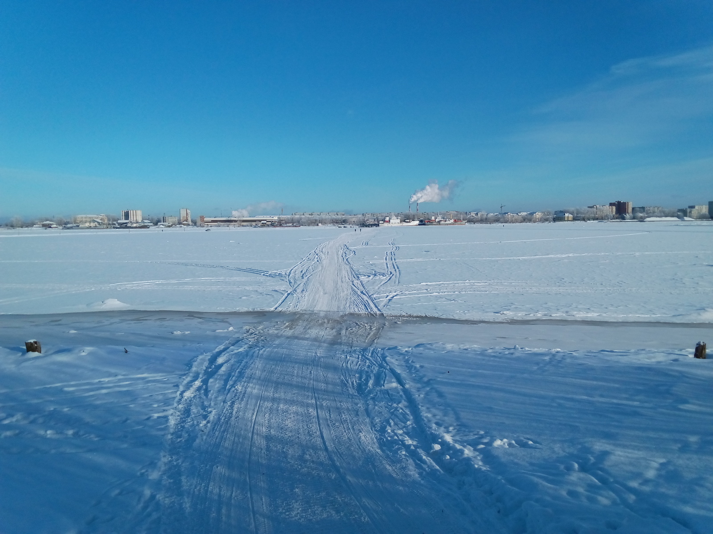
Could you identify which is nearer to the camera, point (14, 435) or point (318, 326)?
point (14, 435)

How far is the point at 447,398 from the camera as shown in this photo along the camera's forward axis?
18.8ft

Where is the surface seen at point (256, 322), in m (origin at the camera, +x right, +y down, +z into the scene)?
(-2.68, 1.48, 10.85)

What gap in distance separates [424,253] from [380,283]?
12715 millimetres

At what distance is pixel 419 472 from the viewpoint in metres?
4.02

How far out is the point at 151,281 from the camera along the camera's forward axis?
58.6ft

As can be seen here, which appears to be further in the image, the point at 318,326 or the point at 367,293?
the point at 367,293

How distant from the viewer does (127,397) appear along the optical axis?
19.3ft

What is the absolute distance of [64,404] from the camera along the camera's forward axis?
5648 mm

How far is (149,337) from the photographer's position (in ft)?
31.1

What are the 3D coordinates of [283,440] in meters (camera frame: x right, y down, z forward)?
(-0.83, 1.99, 4.65)

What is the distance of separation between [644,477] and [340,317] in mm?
8096

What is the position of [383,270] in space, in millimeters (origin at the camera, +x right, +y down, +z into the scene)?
(1398, 170, 20734)

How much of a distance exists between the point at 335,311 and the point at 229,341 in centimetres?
371

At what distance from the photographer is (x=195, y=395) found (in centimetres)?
593

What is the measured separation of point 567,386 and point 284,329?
247 inches

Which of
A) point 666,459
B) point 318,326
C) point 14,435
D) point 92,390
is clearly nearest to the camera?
point 666,459

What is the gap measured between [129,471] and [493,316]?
31.6ft

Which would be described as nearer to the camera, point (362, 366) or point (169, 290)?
point (362, 366)

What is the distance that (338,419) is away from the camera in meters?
5.16

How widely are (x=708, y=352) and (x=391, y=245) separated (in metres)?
30.7

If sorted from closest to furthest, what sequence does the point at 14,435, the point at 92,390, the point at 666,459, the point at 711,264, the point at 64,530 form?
the point at 64,530
the point at 666,459
the point at 14,435
the point at 92,390
the point at 711,264

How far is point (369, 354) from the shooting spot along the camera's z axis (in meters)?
7.95
